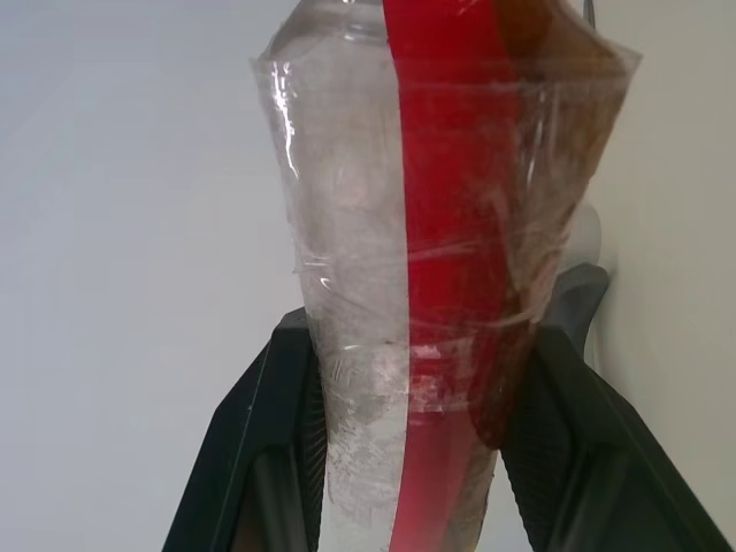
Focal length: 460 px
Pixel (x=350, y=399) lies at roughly 7 cm from the camera.
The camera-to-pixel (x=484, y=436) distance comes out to 8 cm.
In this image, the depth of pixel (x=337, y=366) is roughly 7 cm.
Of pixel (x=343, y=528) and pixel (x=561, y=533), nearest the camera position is pixel (x=561, y=533).
